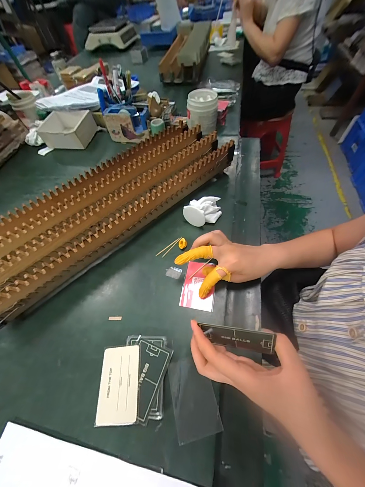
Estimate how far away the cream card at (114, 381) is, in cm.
25.2
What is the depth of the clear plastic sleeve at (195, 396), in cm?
25.1
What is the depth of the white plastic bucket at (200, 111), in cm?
59.6
